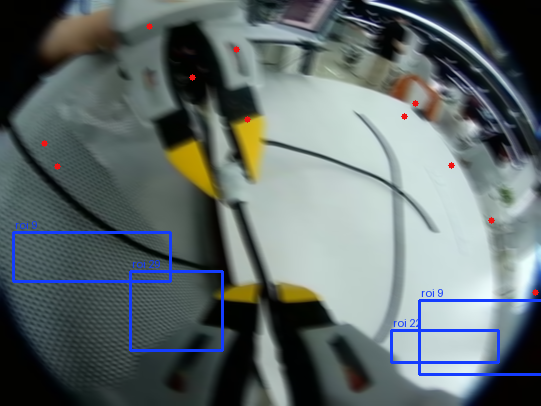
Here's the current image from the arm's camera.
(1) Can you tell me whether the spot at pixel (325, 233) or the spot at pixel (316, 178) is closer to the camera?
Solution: The closer one is the spot at pixel (325, 233).
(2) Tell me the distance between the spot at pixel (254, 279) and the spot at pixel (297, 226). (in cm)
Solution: About 8.8 cm, straight-line.
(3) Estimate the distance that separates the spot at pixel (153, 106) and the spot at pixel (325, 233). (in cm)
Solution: Approximately 22.9 cm.
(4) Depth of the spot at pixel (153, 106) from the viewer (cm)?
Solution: 7.3 cm, roughly.
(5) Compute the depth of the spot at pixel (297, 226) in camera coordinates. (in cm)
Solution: The camera is 22.8 cm from the spot at pixel (297, 226).
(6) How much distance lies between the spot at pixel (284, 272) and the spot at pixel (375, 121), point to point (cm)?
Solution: Looks like 49.4 cm.
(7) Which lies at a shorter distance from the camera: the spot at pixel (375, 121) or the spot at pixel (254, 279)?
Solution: The spot at pixel (254, 279) is nearer.
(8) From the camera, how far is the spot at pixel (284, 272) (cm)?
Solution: Somewhere near 19.8 cm.
